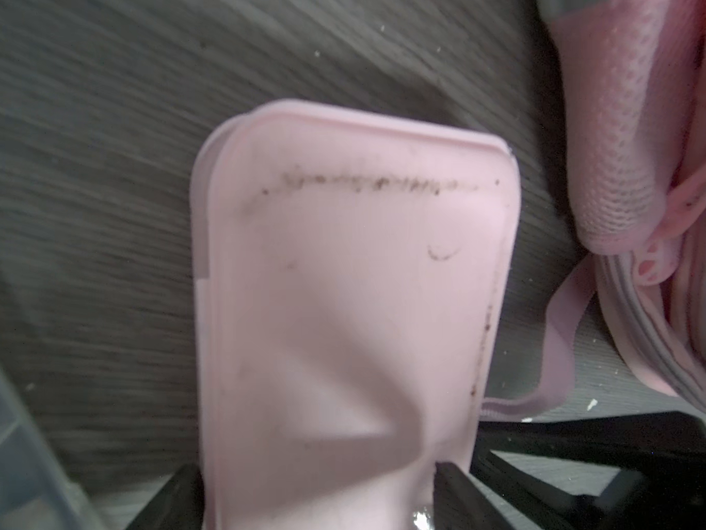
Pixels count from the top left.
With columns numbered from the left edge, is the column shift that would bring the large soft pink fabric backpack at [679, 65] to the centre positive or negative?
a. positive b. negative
b
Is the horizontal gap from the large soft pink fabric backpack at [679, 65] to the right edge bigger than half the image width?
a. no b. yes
a
